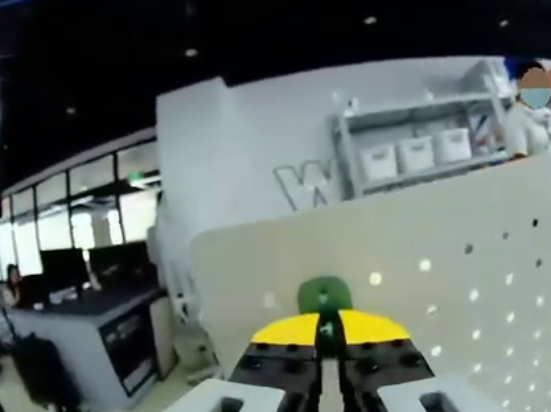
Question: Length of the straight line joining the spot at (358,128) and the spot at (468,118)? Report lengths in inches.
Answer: 51.8 inches

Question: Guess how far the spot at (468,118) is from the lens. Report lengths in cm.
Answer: 233.8 centimeters

